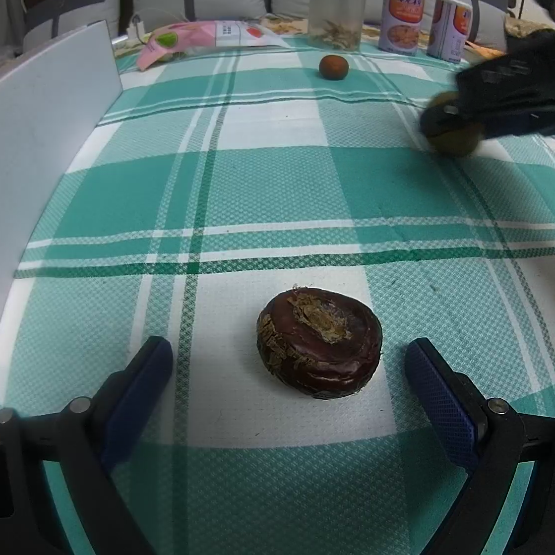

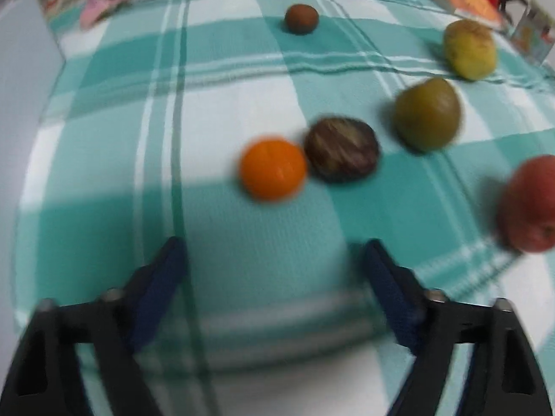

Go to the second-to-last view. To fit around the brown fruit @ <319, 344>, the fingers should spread 4.4 cm.
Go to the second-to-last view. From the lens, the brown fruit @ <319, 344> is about 9.5 cm away.
